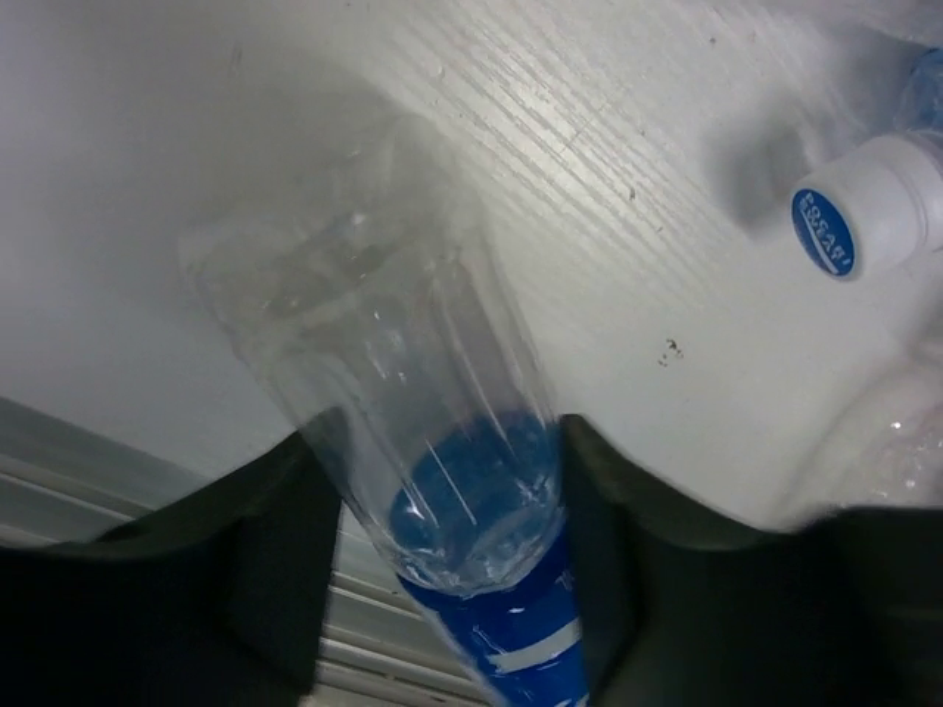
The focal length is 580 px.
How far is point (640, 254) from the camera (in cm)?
16.9
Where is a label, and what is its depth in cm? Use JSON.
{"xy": [822, 231], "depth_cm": 14.1}
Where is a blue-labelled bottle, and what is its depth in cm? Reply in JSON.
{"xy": [355, 290], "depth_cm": 15.2}
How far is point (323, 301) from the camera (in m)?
0.15
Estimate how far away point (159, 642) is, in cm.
6.1
